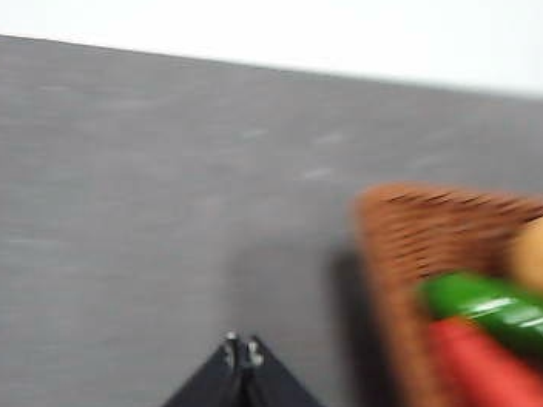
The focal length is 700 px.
the green vegetable located at (x=525, y=321) side relative to gripper (left/right): right
gripper advance to level with the brown wicker basket located at (x=421, y=228): 0.249 m
sideways move to the brown wicker basket located at (x=421, y=228): 0.100 m to the right
the green vegetable located at (x=525, y=321) forward separation from fingertips along the gripper's axis: 0.185 m
